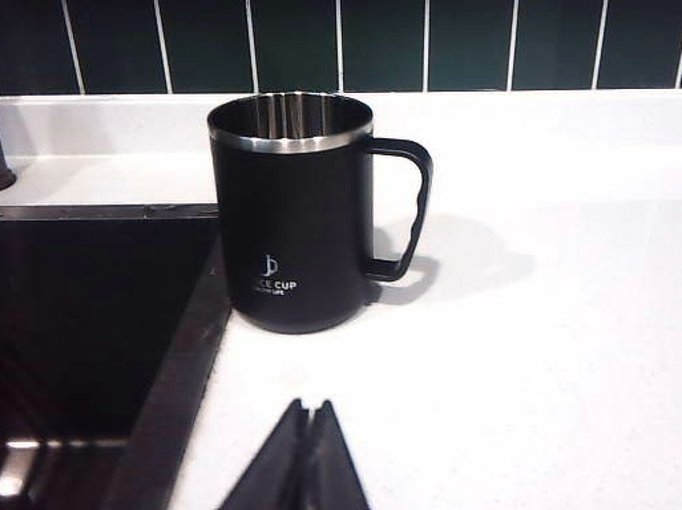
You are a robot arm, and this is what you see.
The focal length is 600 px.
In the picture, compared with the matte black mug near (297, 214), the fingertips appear lower.
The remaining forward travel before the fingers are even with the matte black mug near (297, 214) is 7.0 inches.
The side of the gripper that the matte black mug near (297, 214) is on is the left.
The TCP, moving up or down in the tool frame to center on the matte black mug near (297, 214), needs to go 3.2 inches down.
